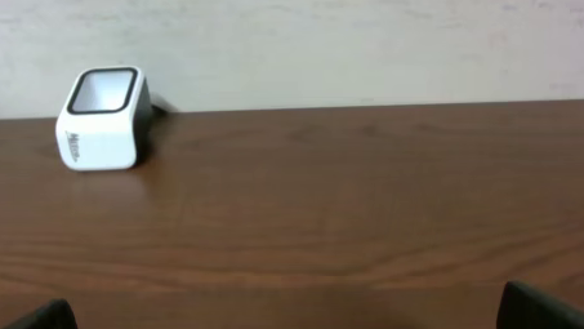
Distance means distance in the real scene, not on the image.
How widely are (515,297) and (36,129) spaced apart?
2.075ft

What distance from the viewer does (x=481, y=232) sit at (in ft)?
1.148

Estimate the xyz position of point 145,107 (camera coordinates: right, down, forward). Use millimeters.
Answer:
(-179, -69, 504)

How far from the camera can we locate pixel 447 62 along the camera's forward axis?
55.1cm

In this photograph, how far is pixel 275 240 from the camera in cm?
35.3

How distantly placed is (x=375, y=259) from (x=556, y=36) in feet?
1.344

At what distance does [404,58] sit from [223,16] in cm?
23.7

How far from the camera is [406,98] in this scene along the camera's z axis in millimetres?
578

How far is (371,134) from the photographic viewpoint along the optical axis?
0.512 m

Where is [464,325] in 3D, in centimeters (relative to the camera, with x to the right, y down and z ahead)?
(11.2, 10.5, 27.2)

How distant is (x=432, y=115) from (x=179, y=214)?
34.9 centimetres

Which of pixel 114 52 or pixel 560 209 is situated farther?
pixel 114 52

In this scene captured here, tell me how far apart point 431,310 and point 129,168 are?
0.347m

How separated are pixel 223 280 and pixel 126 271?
0.268ft

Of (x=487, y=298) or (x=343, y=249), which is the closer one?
(x=487, y=298)

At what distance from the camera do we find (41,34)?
0.536 m

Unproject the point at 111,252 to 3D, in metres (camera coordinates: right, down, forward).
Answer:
(-0.155, 0.075, 0.350)

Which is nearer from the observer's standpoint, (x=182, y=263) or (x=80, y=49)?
(x=182, y=263)

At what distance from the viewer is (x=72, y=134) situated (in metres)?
0.439

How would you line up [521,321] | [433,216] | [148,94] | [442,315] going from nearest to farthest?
[521,321], [442,315], [433,216], [148,94]

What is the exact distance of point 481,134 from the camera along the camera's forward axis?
1.638ft

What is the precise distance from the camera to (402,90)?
22.48 inches

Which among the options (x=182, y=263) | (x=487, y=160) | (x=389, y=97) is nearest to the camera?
(x=182, y=263)
